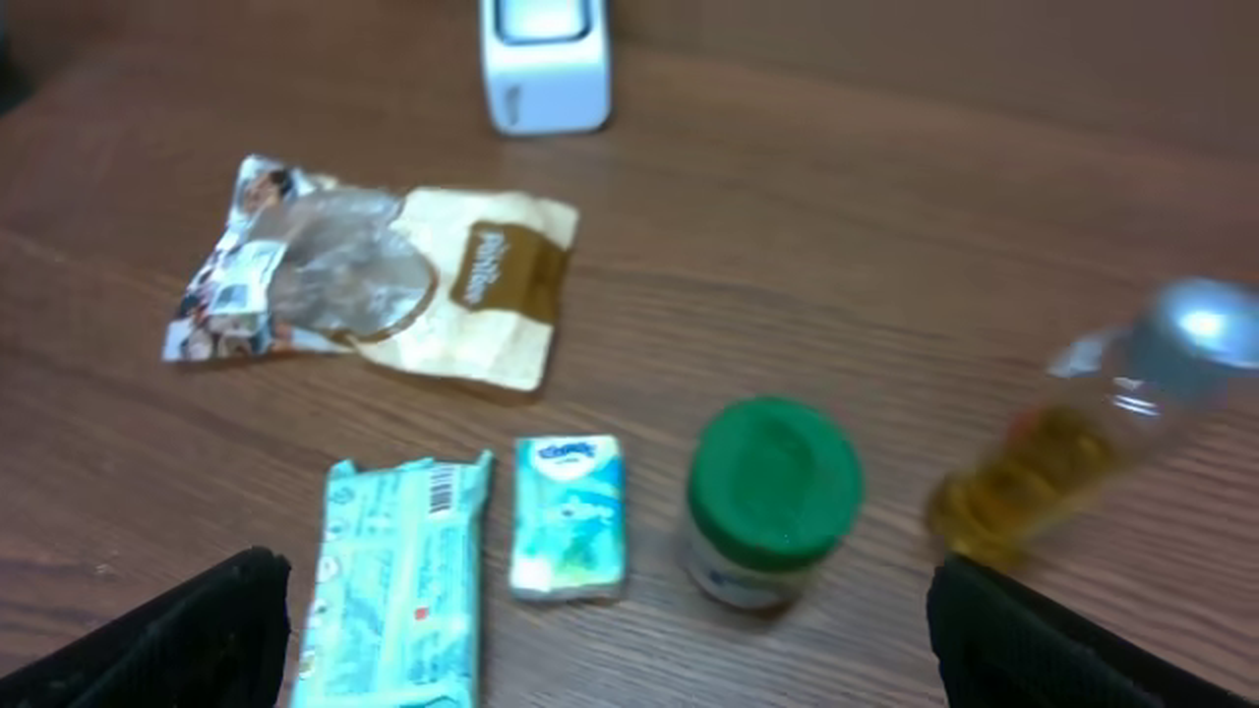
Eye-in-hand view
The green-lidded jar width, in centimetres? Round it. 6
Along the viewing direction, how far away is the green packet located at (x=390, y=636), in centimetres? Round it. 27
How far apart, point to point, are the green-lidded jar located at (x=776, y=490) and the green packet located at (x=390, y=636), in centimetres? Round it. 17
